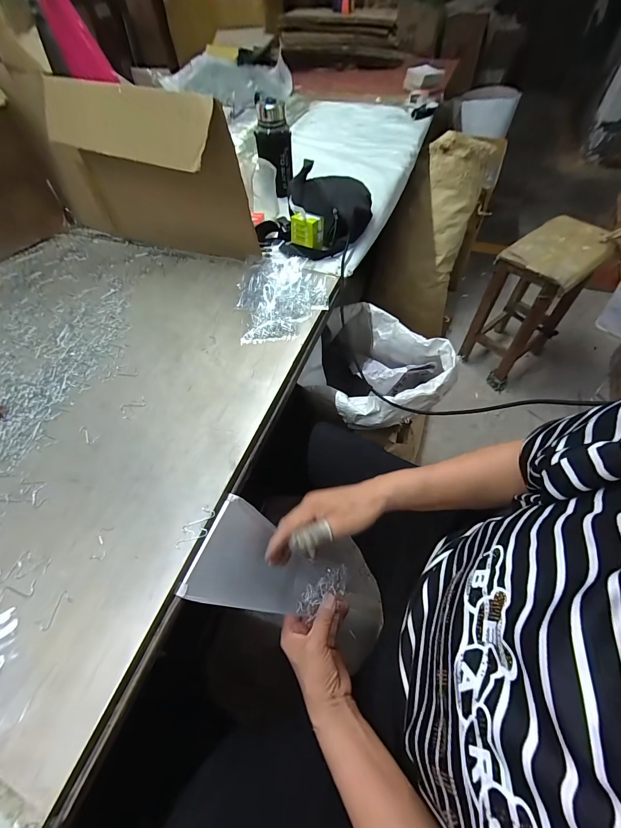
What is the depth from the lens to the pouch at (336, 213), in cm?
69.9
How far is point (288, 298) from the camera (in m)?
0.582
